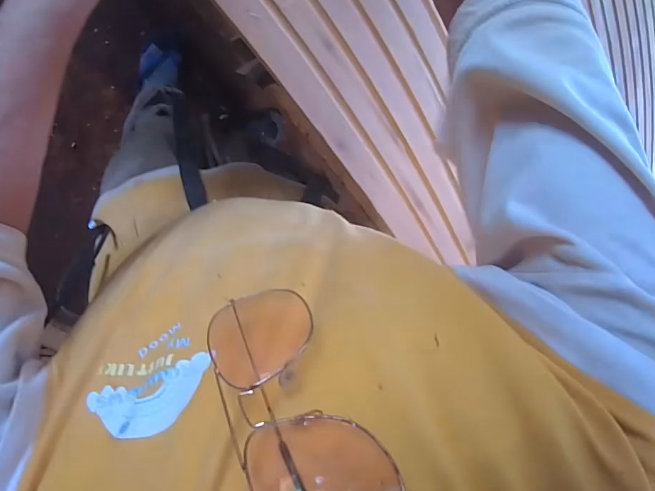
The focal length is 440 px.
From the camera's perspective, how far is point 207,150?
64.0 centimetres

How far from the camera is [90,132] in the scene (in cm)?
105.0

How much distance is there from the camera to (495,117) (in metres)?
0.224

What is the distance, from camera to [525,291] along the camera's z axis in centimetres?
18.9

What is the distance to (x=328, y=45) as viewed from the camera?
369 mm

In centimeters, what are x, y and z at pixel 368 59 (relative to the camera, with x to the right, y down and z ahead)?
(4.3, -17.7, 39.2)

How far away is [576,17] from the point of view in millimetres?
191

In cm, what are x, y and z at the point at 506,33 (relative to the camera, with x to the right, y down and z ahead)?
(9.5, -10.5, 19.2)

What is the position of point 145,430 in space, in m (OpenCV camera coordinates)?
(-0.079, 0.085, 0.171)

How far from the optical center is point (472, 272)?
0.240 m

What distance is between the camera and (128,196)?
46.3cm

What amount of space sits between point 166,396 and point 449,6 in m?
0.268

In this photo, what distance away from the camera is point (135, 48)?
0.992 m
